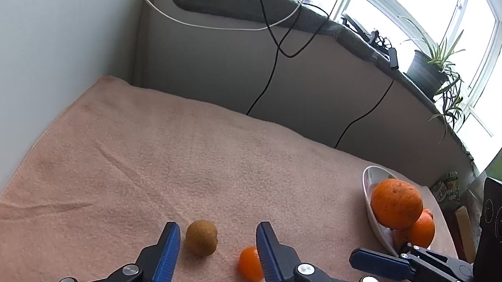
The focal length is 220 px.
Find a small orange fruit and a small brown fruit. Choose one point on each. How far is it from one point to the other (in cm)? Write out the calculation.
Small orange fruit: at (251, 263), depth ≈ 15.5 cm
Small brown fruit: at (201, 237), depth ≈ 15.4 cm
Gap across the image ≈ 4.3 cm
Depth gap = 15.5 - 15.4 = 0.1 cm
Straight-line distance = sqrt(gap across the image^2 + depth gap^2) = sqrt(4.3^2 + 0.1^2) = 4.3 cm
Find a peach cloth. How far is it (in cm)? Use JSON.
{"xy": [151, 165], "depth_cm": 20.6}
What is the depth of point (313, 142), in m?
0.334
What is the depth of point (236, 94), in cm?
43.1
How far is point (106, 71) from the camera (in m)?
0.289
